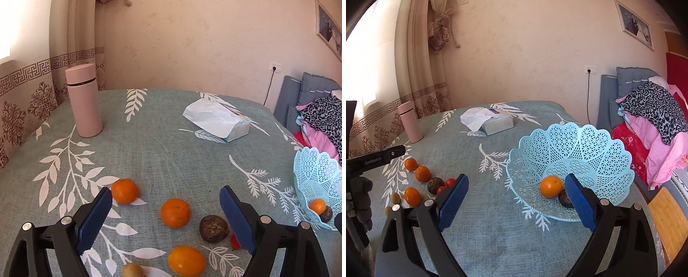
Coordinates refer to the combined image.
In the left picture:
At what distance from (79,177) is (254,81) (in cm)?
152.2

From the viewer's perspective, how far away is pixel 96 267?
12.2cm

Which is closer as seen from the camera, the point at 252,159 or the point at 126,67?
the point at 252,159

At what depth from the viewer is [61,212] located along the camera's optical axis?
17.2 centimetres

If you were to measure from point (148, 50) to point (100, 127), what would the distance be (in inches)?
35.93

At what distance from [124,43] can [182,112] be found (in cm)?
87.6

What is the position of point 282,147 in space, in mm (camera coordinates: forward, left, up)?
(361, -321, -22)

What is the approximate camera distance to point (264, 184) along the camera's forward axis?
0.26 meters

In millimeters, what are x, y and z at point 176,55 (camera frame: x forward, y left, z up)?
(1058, -47, 632)

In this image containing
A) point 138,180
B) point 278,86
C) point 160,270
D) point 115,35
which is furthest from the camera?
point 278,86

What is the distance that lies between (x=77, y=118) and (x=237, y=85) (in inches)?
52.54

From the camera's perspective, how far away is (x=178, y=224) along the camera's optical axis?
6.83 inches

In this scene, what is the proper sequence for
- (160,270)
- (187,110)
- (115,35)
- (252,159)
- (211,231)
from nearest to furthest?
(160,270), (211,231), (252,159), (187,110), (115,35)

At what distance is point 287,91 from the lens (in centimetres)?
124.9

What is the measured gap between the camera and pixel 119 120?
0.39 metres

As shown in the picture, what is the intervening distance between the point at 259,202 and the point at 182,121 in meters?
0.27

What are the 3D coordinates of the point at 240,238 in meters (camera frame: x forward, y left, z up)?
(0.069, -0.040, -0.056)

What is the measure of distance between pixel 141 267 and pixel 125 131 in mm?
282

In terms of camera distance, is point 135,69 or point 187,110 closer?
point 187,110

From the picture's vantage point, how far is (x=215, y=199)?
0.753 feet

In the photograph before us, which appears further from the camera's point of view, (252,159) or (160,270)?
(252,159)

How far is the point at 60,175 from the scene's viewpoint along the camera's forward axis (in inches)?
8.68

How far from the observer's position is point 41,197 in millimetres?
175
